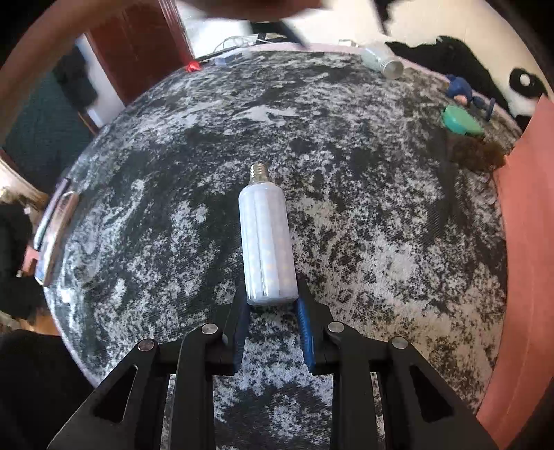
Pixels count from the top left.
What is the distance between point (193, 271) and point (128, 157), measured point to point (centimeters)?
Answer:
21.8 cm.
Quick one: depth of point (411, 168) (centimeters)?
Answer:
15.3 cm.
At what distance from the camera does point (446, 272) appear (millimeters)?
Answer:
109 mm.
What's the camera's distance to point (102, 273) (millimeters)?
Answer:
153 mm.
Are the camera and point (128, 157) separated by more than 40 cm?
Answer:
No.
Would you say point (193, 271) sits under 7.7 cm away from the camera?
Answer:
No.
